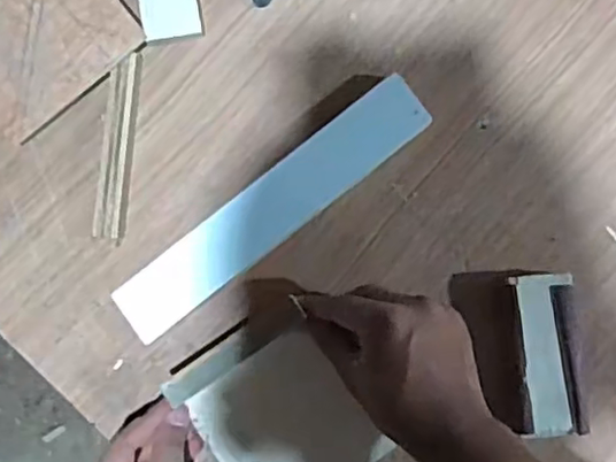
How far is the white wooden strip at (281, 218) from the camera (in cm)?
51.5
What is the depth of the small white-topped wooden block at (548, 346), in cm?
48.9
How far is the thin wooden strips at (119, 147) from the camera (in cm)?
52.4
